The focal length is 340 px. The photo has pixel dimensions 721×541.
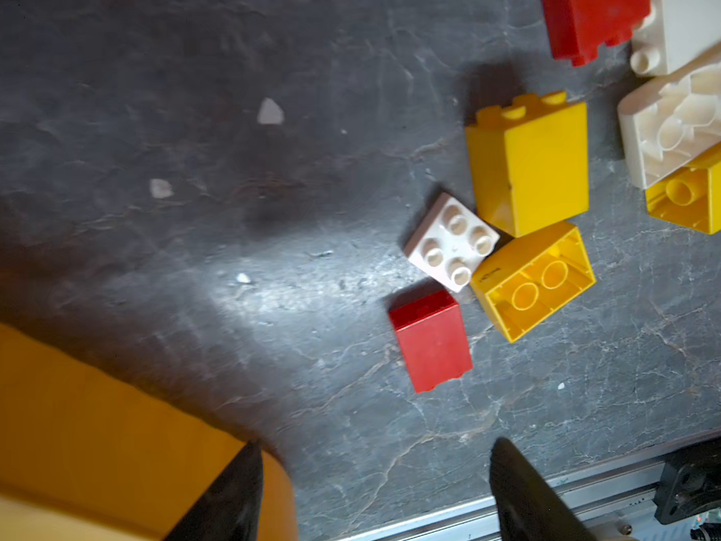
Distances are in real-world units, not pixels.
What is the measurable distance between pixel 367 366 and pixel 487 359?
0.226 ft

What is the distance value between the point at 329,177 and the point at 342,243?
27 millimetres

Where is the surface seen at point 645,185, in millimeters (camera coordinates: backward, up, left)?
(-140, 34, -122)

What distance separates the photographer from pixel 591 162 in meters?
0.158

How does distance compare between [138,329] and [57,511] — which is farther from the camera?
[138,329]

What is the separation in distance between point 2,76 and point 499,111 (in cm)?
16.5

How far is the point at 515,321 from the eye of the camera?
0.157m

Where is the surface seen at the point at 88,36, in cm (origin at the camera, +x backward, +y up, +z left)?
(-11.2, 6.9, 8.6)

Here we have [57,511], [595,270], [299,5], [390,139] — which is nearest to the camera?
[57,511]

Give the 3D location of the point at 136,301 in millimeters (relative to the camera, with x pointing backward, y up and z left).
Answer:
(-146, -11, 90)

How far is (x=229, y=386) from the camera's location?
169 mm

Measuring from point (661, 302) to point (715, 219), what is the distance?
0.241ft

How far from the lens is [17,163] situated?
4.79 inches

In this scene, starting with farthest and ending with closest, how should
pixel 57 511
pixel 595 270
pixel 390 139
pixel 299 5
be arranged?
pixel 595 270 → pixel 390 139 → pixel 299 5 → pixel 57 511

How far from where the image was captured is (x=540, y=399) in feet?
0.694

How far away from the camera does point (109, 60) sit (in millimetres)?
115

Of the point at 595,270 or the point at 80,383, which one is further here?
the point at 595,270

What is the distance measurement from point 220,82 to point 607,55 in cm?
15.8

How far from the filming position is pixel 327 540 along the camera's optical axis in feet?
0.730

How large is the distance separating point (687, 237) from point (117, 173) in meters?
0.278

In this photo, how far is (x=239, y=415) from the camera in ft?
0.575

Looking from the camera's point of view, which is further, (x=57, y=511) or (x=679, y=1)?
(x=679, y=1)

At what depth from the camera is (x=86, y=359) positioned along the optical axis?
15.1 centimetres
